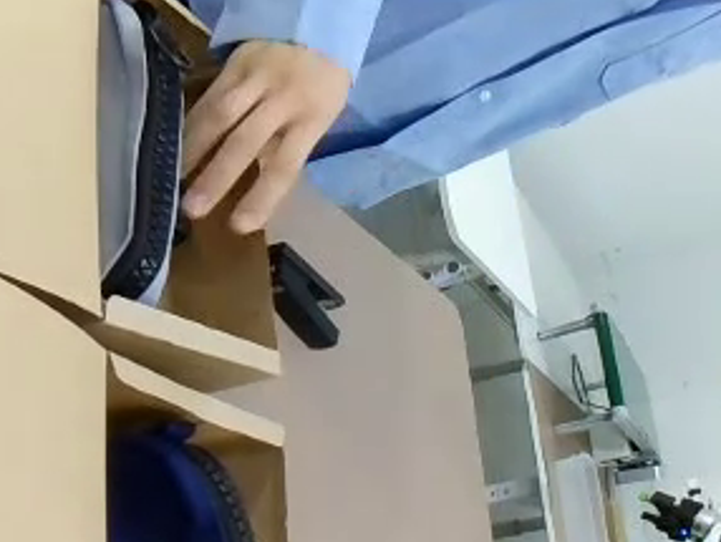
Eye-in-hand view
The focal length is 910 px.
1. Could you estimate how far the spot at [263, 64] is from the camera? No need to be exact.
55 centimeters
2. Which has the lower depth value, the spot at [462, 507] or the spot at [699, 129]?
the spot at [462, 507]
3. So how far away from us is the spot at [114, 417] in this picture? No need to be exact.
50 centimeters
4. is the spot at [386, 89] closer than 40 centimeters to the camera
no
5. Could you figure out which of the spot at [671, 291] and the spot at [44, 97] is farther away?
the spot at [671, 291]
